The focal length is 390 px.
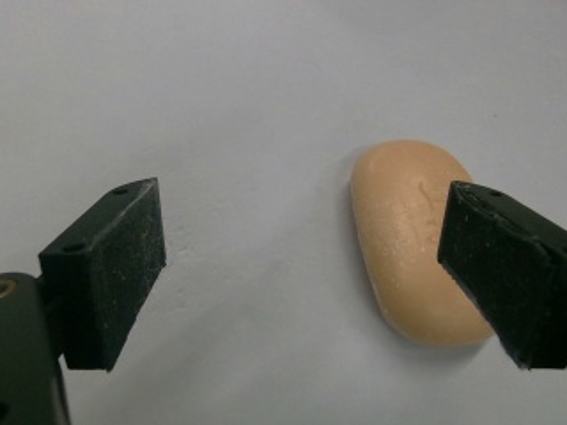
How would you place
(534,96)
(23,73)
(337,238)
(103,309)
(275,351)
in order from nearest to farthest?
1. (103,309)
2. (275,351)
3. (337,238)
4. (23,73)
5. (534,96)

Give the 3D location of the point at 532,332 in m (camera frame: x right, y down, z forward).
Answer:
(0.048, 0.023, 0.074)

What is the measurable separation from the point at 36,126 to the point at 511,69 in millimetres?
275

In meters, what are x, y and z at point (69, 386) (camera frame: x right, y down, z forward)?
(-0.073, 0.060, 0.130)

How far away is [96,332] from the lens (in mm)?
72

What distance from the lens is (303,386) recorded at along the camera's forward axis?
0.461 feet

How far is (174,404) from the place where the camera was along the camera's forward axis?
13.2 centimetres

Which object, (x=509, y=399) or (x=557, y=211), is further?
(x=557, y=211)

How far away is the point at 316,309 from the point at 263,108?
0.108m

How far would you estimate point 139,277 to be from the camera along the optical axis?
0.090 meters

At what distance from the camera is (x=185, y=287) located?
6.00 inches

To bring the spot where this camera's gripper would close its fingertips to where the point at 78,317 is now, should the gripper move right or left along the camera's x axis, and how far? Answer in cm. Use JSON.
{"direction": "left", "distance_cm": 4.2}

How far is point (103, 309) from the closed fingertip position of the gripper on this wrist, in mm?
56

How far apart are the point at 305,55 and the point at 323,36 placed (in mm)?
23

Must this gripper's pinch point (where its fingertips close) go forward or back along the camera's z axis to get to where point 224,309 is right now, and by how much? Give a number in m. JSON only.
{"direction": "forward", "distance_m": 0.043}

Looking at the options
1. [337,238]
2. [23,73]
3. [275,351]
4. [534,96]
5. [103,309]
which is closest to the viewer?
[103,309]

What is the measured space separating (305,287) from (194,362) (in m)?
0.052

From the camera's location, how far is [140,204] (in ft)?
0.299

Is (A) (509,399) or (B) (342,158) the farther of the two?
(B) (342,158)

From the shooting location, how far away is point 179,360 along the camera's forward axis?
0.139m

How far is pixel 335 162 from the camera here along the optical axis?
19.3 centimetres

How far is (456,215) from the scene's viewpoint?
0.098 metres

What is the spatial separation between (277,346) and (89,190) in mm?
105

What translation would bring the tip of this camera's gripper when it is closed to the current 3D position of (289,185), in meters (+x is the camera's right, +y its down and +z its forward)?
(0.000, -0.008, 0.075)

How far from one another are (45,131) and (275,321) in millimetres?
139

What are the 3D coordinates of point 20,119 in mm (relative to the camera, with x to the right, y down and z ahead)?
(-125, -44, 180)
